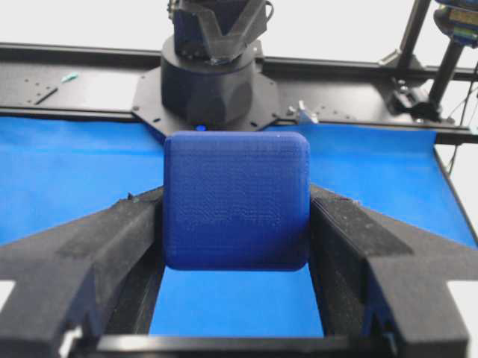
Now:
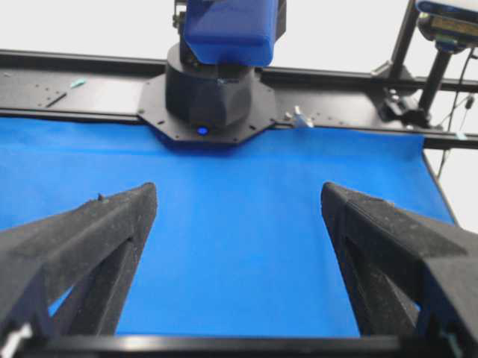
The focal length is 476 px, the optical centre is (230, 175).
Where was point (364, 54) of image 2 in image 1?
[371, 42]
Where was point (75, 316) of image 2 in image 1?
on the gripper
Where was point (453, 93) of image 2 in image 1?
[467, 83]
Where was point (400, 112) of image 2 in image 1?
[410, 104]
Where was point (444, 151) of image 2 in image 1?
[456, 147]
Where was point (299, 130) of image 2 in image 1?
[303, 126]
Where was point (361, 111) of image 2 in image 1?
[368, 104]
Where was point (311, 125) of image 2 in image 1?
[316, 121]
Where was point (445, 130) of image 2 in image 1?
[457, 123]
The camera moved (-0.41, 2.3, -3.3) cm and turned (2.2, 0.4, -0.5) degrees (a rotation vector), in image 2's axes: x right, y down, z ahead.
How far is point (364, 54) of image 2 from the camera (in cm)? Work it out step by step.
Match in image 1: (371, 42)
Lens distortion: small
Corrected for the turn = (371, 42) rotated by (-2.2, -0.4, 0.5) degrees = (367, 63)
Shift in y = 63 - 54 = 9 px, too small to triangulate
Depth by eye ≈ 88.0 cm
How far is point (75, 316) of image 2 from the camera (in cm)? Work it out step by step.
Match in image 1: it moves with the camera, so can't triangulate
Depth by eye ≈ 12.8 cm
